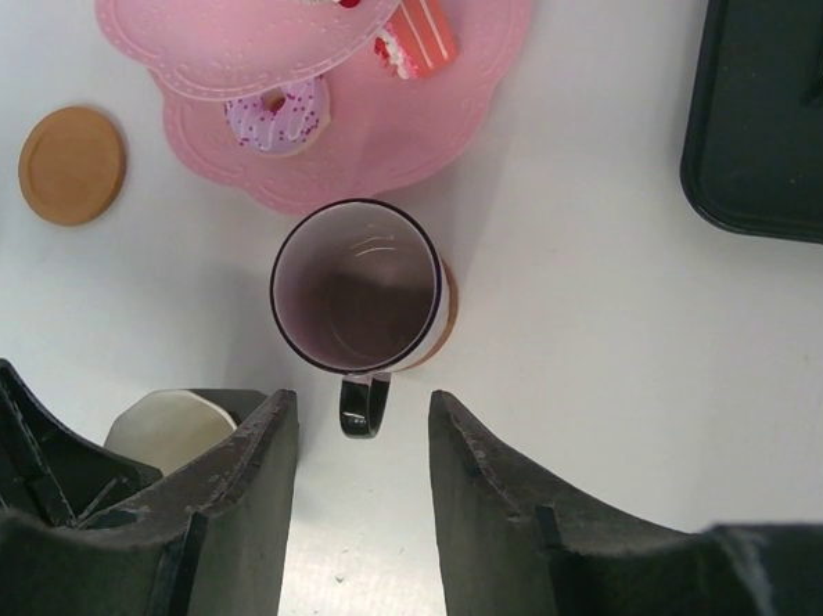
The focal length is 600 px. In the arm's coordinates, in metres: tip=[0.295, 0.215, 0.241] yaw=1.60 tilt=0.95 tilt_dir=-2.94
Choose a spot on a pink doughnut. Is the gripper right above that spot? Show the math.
Pink doughnut: at (279, 111)
Going straight down, the gripper lands at: (448, 375)
Gap right in the picture ≈ -0.103 m
Gap up in the picture ≈ 0.167 m
Picture right, in the arm's axes = (cos(yaw), sin(yaw)) = (cos(1.60), sin(1.60)) = (-0.029, 1.000)
Picture up, in the arm's axes = (-sin(yaw), cos(yaw)) = (-1.000, -0.029)
Move = gap right × picture right + gap up × picture up = -0.103 × (-0.029, 1.000) + 0.167 × (-1.000, -0.029) = (-0.164, -0.108) m
New position = tip + move = (0.295, 0.215) + (-0.164, -0.108) = (0.131, 0.107) m
Length of the move = √((-0.164)² + (-0.108)²) = 0.196 m
Lined up (within 0.02 m)? 0.196 ≥ 0.02, so no
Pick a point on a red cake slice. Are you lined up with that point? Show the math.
Red cake slice: at (419, 31)
Going straight down, the gripper lands at: (448, 375)
Gap right in the picture ≈ -0.014 m
Gap up in the picture ≈ 0.207 m
Picture right, in the arm's axes = (cos(yaw), sin(yaw)) = (cos(1.60), sin(1.60)) = (-0.029, 1.000)
Picture up, in the arm's axes = (-sin(yaw), cos(yaw)) = (-1.000, -0.029)
Move = gap right × picture right + gap up × picture up = -0.014 × (-0.029, 1.000) + 0.207 × (-1.000, -0.029) = (-0.207, -0.020) m
New position = tip + move = (0.295, 0.215) + (-0.207, -0.020) = (0.088, 0.195) m
Length of the move = √((-0.207)² + (-0.020)²) = 0.208 m
Lined up (within 0.02 m)? 0.208 ≥ 0.02, so no
